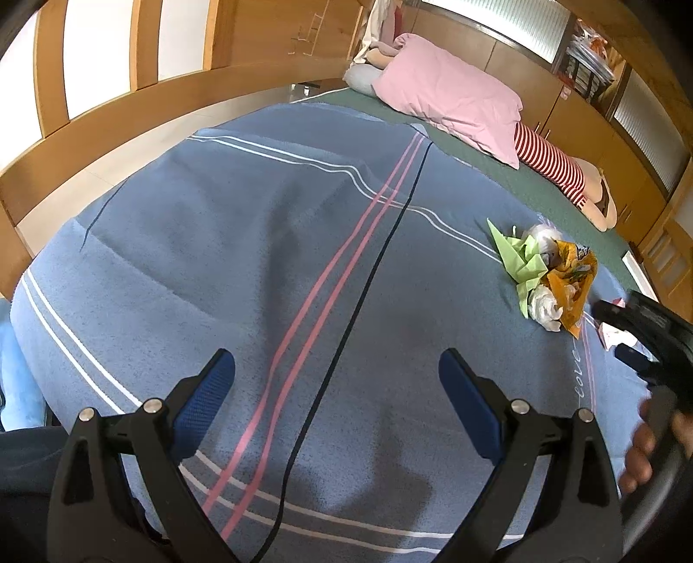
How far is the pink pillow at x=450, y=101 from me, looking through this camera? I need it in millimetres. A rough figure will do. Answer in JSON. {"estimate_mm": 593}
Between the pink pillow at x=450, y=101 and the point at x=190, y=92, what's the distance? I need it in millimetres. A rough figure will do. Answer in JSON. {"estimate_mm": 673}
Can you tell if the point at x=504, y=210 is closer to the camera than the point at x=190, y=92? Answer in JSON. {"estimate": false}
